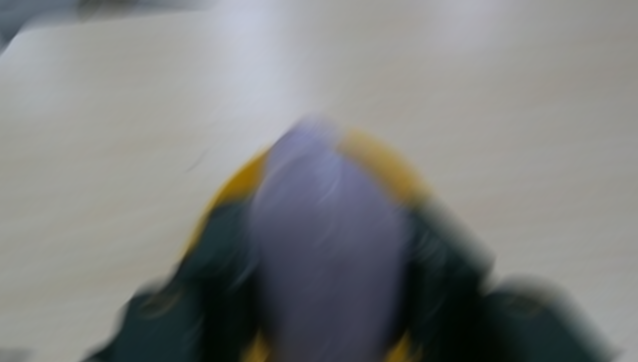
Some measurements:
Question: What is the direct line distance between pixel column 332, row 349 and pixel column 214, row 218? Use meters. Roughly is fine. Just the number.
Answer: 0.04

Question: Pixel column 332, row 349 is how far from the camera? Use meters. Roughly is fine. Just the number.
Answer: 0.08

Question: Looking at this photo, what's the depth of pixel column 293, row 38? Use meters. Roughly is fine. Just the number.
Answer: 0.33

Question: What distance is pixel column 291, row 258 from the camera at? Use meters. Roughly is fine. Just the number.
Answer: 0.08

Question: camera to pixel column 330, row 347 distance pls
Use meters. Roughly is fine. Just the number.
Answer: 0.08

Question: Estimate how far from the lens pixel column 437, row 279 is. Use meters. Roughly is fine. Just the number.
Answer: 0.08

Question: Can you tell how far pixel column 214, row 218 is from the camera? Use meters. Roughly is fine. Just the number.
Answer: 0.09

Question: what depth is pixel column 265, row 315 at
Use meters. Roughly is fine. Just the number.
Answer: 0.08

